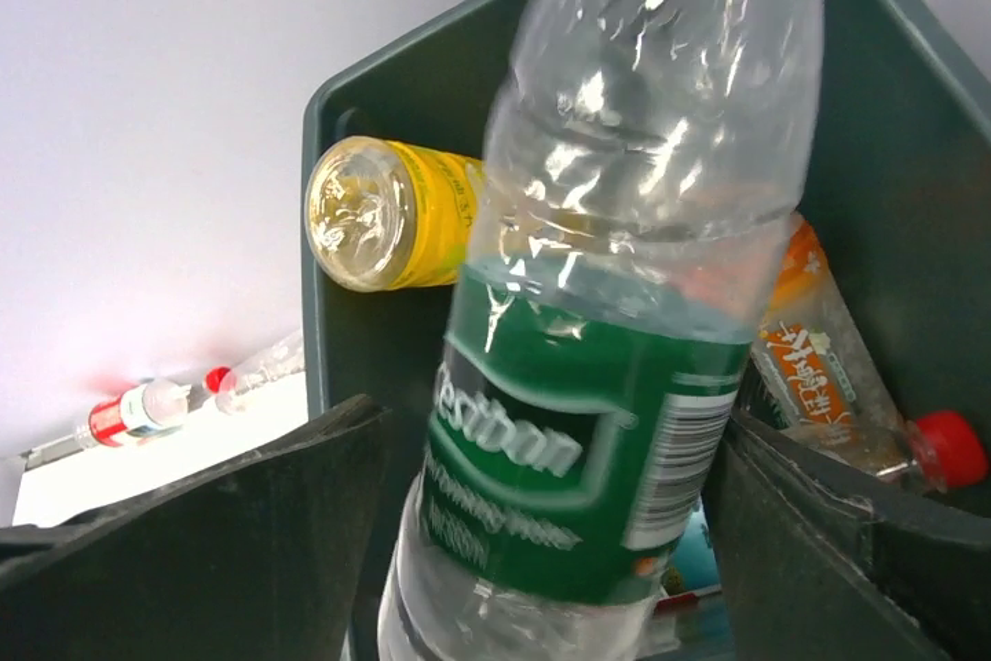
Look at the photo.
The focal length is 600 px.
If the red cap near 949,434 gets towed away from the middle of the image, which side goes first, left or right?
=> right
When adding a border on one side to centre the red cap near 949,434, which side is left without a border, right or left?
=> left
